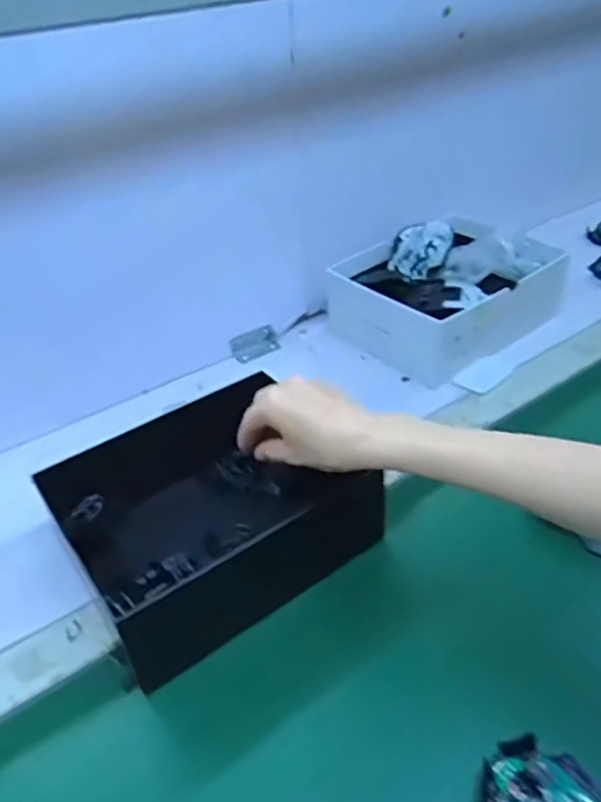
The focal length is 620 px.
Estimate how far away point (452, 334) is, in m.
0.726
